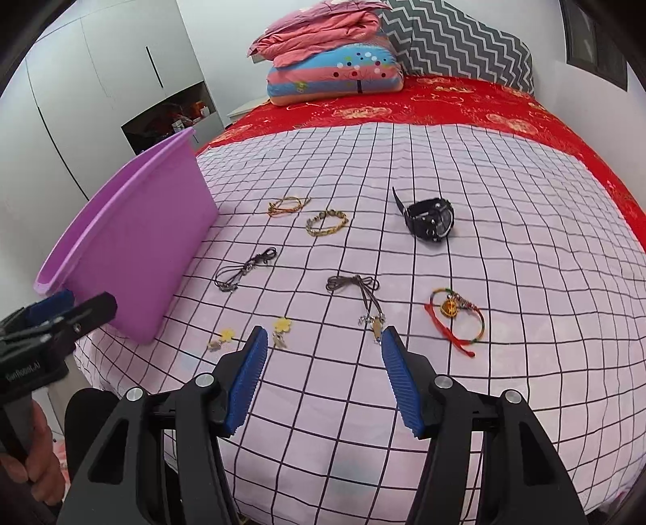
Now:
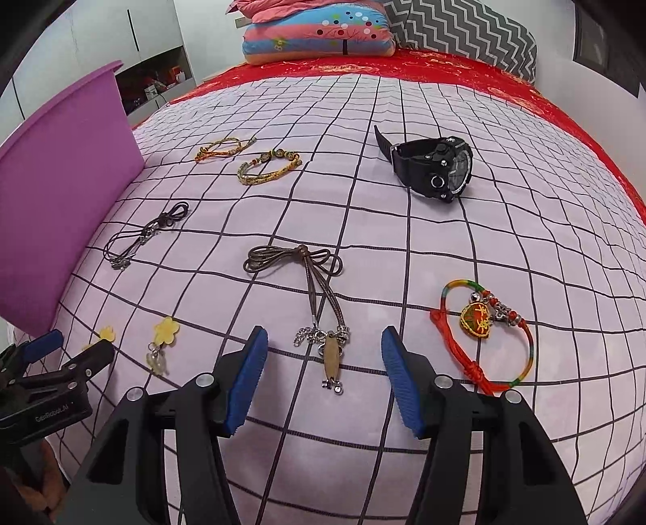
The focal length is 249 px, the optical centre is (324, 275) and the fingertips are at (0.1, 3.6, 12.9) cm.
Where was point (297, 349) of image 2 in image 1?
[360, 326]
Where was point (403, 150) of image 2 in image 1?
[410, 211]
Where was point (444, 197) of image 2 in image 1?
[435, 240]
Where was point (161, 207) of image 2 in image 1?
[251, 249]
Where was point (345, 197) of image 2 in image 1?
[377, 244]
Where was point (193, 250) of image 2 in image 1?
[288, 279]
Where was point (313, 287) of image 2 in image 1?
[365, 296]
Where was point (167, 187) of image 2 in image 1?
[251, 234]
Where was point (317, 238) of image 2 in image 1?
[364, 270]
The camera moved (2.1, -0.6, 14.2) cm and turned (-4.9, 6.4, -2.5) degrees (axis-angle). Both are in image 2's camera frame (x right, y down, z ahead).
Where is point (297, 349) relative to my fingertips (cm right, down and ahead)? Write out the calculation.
Same point in image 1: (360, 326)
Lens distortion: small
Without the rotation = (360, 326) rotated by (4.9, -6.4, 2.5) degrees = (330, 305)
Parallax in y = 305 - 349 = -44 px
Pixels from centre = 305 - 275 = 30 px
Depth = (focal length * move down - pixels from centre * move ahead) / parallax = (249 * (-0.6) - 30 * 14.2) / (-44) = (-149.4 - 426) / (-44) = -575.4 / (-44) = 13.1 cm
Right of the camera = (x - centre x) * depth / focal length = (297 - 324) * 13.1 / 249 = -1.4 cm
Down from the camera = (y - centre y) * depth / focal length = (349 - 275) * 13.1 / 249 = 3.9 cm
Offset = (right, down, depth) - fingertips = (-1.4, 3.9, 13.1) - (0.1, 3.6, 12.9) = (-1.5, 0.3, 0.2) cm
Between the fingers? yes
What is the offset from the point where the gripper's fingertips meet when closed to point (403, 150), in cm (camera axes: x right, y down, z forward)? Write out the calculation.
Same point in image 1: (410, 211)
Lens distortion: too large to triangulate
Estimated depth ≈ 19.3 cm
Right of the camera ≈ 7.0 cm
Down from the camera ≈ -11.2 cm
Offset = (right, down, depth) - fingertips = (7.0, -11.2, 19.3) - (0.1, 3.6, 12.9) = (6.9, -14.8, 6.4) cm
Between the fingers? no
